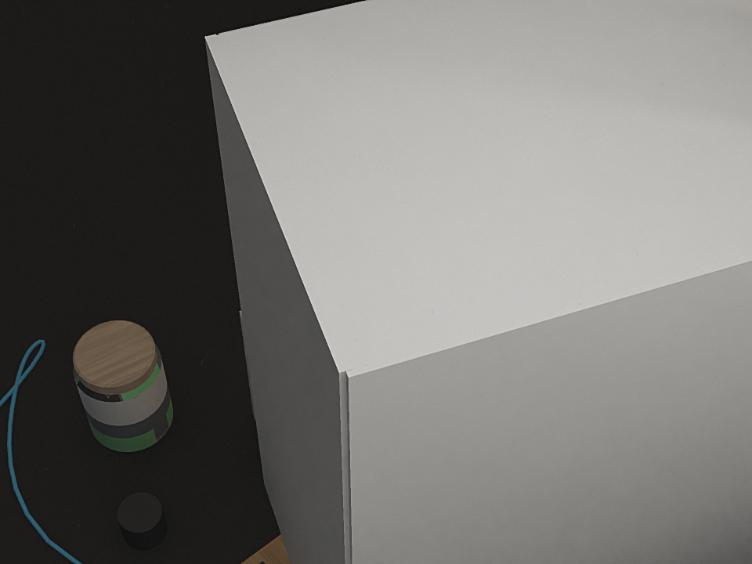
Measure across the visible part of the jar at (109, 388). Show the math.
True span ≈ 7.3 cm
Edges: (80, 396), (164, 376)
Apparent span = sqrt((164 - 80)^2 + (396 - 376)^2) = 86 px
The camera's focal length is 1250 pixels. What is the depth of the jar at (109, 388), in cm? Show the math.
Depth = focal length * true span / apparent span = 1250 * 7.3 / 86 = 106.1 cm
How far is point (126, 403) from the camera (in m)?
1.062
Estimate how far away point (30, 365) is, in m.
1.183
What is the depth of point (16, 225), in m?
1.293
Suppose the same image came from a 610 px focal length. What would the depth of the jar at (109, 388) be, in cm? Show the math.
Depth = focal length * true span / apparent span = 610 * 7.3 / 86 = 51.8 cm
